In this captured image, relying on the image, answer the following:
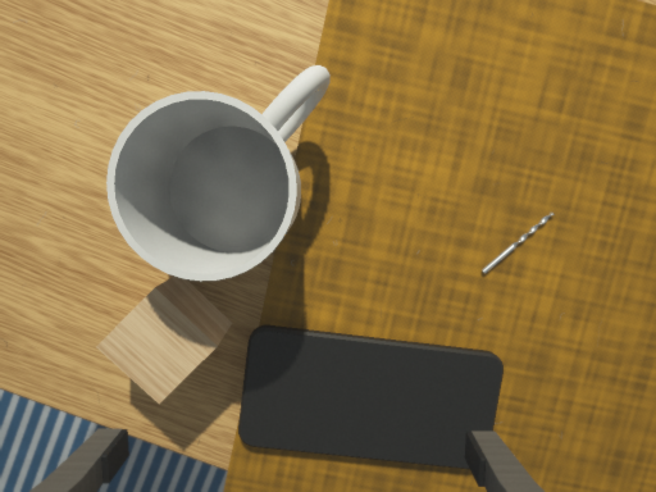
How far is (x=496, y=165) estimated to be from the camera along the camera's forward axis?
262mm

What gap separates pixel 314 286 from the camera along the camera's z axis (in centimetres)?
26.6

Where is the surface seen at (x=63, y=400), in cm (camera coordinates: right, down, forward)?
(-15.6, 9.1, 27.0)

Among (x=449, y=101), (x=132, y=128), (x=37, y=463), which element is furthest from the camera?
(x=37, y=463)

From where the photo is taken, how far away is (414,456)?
0.27 meters

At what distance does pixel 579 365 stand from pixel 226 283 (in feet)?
0.71

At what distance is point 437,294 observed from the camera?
0.27 meters

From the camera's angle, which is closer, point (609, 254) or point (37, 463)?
point (609, 254)

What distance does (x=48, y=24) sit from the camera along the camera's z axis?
0.812ft

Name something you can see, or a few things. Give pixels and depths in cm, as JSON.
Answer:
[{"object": "mug", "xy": [210, 178], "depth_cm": 25.4}, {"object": "phone", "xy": [365, 396], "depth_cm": 26.6}, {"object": "block", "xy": [165, 337], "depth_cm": 22.6}]

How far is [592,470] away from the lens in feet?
0.93

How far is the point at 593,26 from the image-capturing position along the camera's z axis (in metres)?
0.26

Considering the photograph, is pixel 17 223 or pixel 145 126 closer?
pixel 145 126

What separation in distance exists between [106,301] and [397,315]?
0.17 m

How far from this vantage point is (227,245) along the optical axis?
25.8 centimetres

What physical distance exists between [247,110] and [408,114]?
0.11 metres

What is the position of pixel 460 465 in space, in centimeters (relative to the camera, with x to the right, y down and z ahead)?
(7.9, 13.0, 27.2)

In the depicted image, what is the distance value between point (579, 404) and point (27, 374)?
32.9 centimetres
